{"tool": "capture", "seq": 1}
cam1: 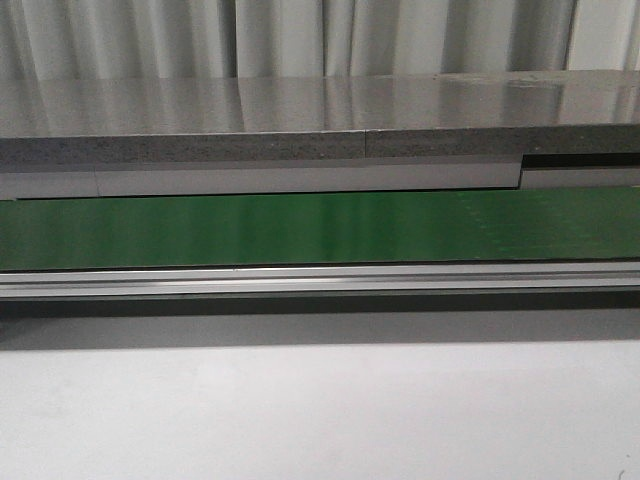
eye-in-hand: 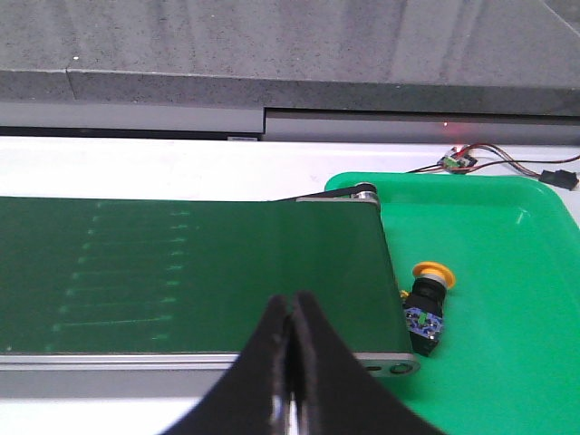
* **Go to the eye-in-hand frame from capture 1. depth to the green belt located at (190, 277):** 34.8cm
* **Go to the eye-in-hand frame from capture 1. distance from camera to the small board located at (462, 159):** 55.9cm
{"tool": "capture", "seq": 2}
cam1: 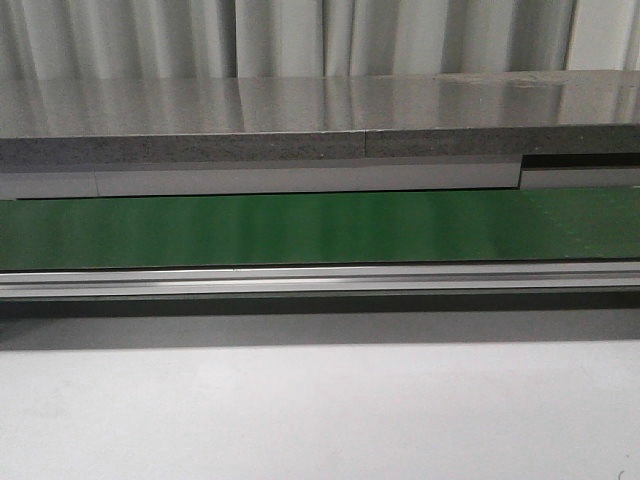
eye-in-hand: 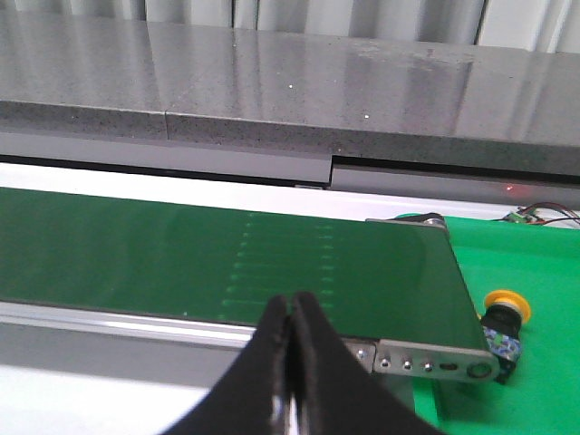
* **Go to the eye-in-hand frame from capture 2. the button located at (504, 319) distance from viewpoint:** 38.0cm
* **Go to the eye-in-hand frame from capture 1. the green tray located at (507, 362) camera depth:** 38.4cm
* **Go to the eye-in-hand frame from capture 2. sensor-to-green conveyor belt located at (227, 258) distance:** 37.2cm
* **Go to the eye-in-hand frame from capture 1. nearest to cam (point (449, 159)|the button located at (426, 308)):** The button located at (426, 308)
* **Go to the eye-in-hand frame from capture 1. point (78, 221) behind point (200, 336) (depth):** 6.6cm
